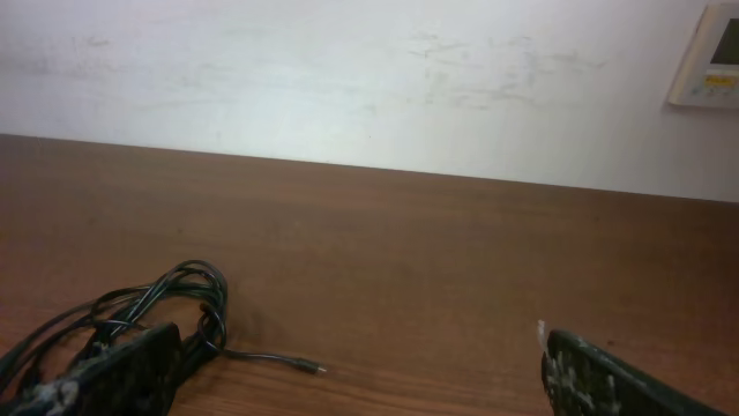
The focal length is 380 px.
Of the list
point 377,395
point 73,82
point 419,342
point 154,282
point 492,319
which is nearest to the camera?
point 377,395

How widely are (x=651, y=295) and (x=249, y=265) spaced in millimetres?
411

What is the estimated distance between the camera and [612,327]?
334 millimetres

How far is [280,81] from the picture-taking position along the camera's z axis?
0.586 m

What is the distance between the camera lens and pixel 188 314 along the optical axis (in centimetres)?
32.8

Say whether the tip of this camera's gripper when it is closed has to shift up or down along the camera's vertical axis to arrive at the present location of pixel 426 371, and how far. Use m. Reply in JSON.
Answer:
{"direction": "down", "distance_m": 0.091}

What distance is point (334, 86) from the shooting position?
0.577 m

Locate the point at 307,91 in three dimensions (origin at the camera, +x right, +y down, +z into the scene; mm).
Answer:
(-92, -180, 588)

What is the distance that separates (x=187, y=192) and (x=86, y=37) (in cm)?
32.7

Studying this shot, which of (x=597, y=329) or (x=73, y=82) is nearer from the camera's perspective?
(x=597, y=329)

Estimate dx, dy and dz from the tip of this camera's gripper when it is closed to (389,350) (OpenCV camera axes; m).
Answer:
(0.019, 0.081, 0.208)

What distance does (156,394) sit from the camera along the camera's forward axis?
0.273 feet

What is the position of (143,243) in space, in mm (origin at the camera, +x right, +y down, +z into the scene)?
(-249, 41, 416)

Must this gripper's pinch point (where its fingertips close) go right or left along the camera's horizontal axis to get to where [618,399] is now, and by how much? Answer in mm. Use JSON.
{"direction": "right", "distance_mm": 46}

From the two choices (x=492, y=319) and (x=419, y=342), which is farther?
(x=492, y=319)

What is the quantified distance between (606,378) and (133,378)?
93mm

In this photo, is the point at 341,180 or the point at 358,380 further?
the point at 341,180

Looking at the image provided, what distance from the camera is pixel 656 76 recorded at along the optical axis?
50.7 cm

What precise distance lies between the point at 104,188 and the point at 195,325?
1.086 ft

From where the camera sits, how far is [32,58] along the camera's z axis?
24.54 inches

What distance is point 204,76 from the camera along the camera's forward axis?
23.55 inches

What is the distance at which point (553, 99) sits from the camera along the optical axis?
0.540 meters

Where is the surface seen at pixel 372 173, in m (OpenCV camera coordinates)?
(0.010, -0.053, 0.608)

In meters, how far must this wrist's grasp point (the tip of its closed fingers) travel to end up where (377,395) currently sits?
0.200

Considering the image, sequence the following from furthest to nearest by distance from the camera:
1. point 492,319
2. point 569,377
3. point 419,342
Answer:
point 492,319 > point 419,342 > point 569,377

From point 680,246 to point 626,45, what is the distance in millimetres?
270

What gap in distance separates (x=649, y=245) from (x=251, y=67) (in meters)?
0.602
